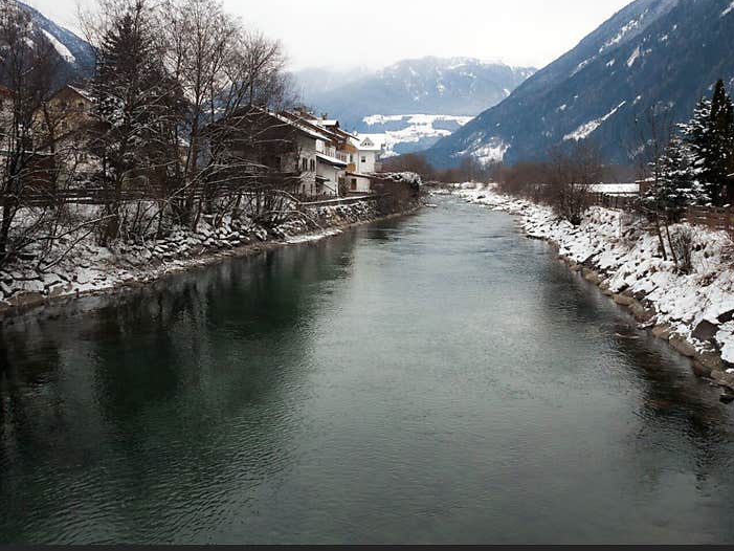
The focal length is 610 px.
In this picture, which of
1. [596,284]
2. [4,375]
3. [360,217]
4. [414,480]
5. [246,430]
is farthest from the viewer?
[360,217]

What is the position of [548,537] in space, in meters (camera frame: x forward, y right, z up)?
(8.31, 2.44, -3.53)

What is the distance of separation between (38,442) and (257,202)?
32.8 metres

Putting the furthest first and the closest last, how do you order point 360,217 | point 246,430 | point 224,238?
point 360,217
point 224,238
point 246,430

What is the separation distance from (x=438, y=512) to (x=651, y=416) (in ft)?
20.5

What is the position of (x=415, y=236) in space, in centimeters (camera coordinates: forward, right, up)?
(4926, 385, 315)

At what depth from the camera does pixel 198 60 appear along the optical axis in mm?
32699

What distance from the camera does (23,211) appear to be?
24.4 meters

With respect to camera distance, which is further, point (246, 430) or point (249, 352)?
point (249, 352)

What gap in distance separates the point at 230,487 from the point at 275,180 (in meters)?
33.2

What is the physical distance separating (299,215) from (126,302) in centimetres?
2569

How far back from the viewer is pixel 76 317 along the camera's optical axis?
799 inches

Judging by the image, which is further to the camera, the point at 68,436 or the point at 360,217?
the point at 360,217

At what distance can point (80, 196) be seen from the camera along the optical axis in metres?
28.5

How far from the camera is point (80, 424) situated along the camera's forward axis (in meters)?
11.8

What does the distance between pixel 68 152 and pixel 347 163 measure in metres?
50.7

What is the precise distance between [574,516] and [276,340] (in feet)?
36.2

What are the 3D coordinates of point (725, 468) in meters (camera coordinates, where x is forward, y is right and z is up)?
(10.44, 6.03, -3.25)

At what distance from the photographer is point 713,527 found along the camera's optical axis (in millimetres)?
8651

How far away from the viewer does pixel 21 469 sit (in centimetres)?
989

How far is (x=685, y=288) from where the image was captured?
20.8 m

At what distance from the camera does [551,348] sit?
58.0 ft

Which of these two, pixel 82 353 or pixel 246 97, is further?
pixel 246 97
